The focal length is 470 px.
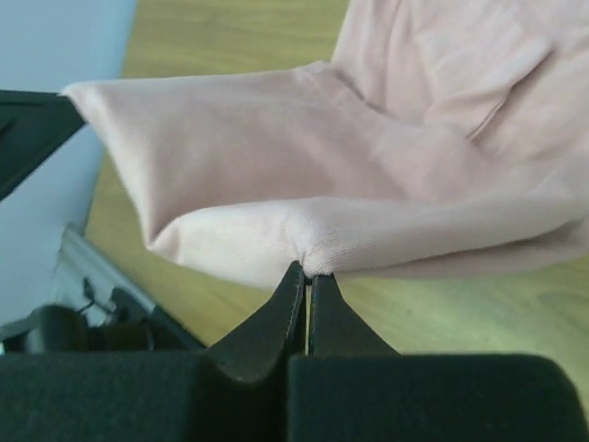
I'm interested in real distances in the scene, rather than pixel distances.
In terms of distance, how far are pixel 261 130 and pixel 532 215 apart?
6.21 inches

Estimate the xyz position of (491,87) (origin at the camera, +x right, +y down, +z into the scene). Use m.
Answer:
(0.127, -0.086, 0.289)

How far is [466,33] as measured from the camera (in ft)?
1.041

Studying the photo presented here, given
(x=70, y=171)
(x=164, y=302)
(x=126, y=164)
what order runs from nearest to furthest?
(x=126, y=164)
(x=164, y=302)
(x=70, y=171)

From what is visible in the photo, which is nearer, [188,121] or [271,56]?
[188,121]

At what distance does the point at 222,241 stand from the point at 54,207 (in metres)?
0.658

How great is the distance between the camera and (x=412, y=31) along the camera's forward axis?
1.137 feet

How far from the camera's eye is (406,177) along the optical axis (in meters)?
0.310

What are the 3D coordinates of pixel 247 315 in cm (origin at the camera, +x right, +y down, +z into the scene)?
(-4.5, 9.1, 45.7)

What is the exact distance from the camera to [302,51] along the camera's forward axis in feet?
1.400

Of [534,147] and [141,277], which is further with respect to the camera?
[141,277]

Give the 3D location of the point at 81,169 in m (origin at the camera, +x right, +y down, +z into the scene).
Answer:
(-0.326, -0.080, 0.736)

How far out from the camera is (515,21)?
293 mm

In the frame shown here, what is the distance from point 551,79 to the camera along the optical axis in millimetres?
276

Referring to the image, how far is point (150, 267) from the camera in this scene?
1.914 feet

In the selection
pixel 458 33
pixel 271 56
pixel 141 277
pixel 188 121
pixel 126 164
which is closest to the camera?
pixel 126 164

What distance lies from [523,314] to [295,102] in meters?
0.203

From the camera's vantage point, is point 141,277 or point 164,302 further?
point 141,277

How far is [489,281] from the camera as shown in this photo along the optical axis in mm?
298

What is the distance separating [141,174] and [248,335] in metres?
0.151

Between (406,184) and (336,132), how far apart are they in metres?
0.059

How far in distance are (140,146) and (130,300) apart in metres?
0.414

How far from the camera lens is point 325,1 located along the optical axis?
0.409 meters
